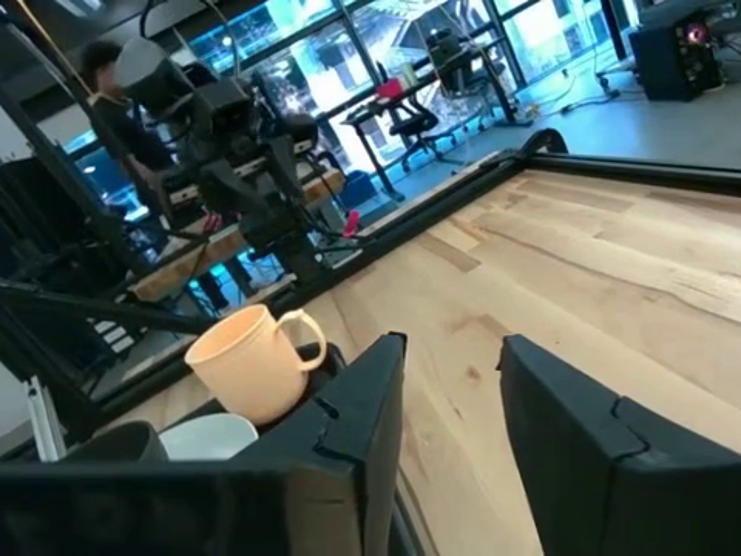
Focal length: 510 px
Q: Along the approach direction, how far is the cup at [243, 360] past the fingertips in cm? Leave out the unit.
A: 29.0
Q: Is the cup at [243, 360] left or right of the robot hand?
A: left
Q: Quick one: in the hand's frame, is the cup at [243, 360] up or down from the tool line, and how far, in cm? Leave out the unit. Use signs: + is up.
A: -16.5
